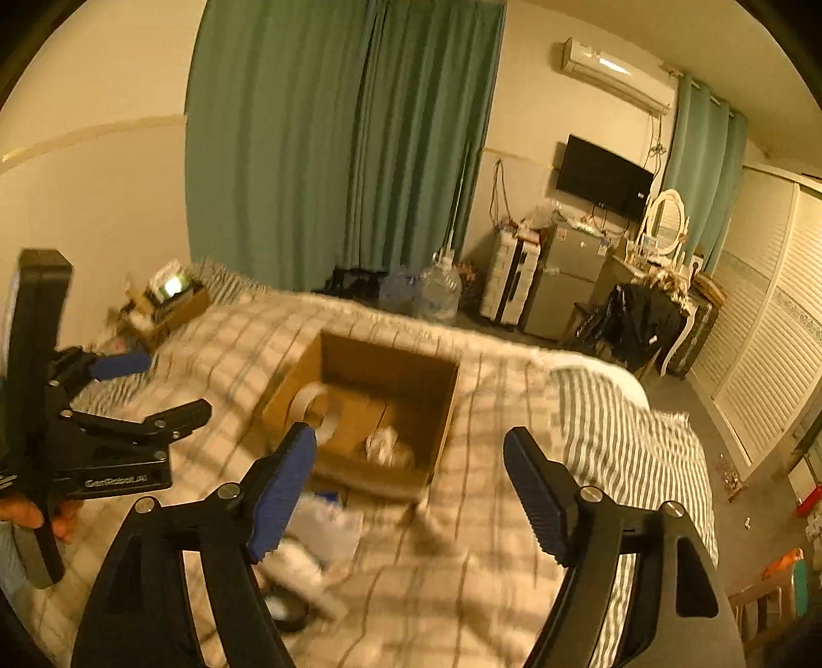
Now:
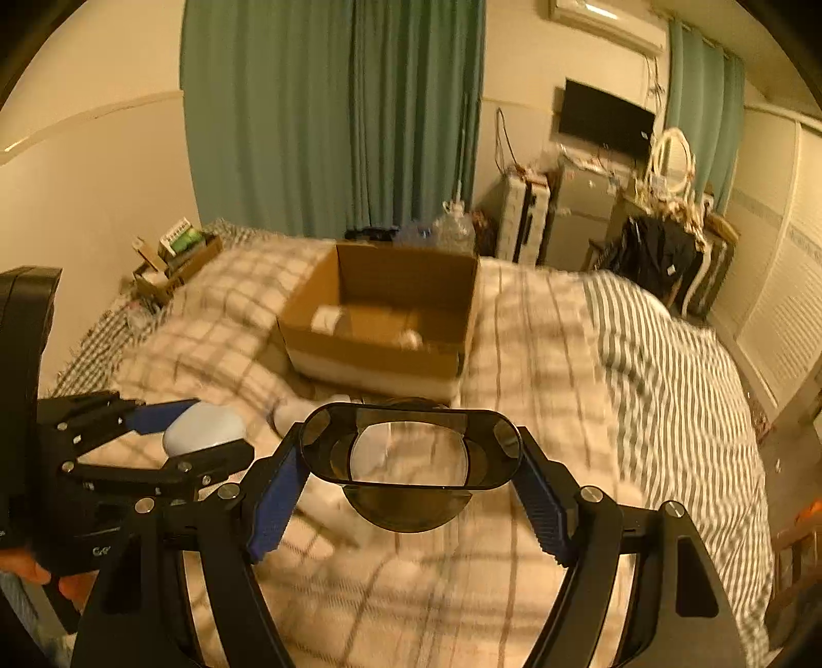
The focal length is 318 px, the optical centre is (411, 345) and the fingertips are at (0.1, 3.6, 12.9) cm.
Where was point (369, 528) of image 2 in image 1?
[342, 609]
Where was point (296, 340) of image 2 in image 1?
[275, 435]
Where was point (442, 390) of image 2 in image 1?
[411, 494]
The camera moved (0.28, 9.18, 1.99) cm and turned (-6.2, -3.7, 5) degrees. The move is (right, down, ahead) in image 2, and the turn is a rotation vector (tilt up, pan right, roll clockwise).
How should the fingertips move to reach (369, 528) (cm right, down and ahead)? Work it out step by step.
Same point in image 1: (342, 609)
Lens distortion: too large to triangulate
Estimated depth ~ 23.1 cm
Right of the camera ~ -3.4 cm
Down from the camera ~ 15.3 cm
Offset = (right, down, depth) - fingertips = (-3.4, 15.3, 23.1) - (0.1, 3.6, 12.9) = (-3.5, 11.7, 10.2) cm
Would closing now pinch that exact spot? no
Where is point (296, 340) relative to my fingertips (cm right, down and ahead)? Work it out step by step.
Same point in image 1: (275, 435)
Lens distortion: too large to triangulate
Estimated depth ~ 34.7 cm
Right of the camera ~ -13.1 cm
Down from the camera ~ -0.5 cm
Offset = (right, down, depth) - fingertips = (-13.1, -0.5, 34.7) - (0.1, 3.6, 12.9) = (-13.2, -4.1, 21.8) cm
Would closing now pinch that exact spot? no
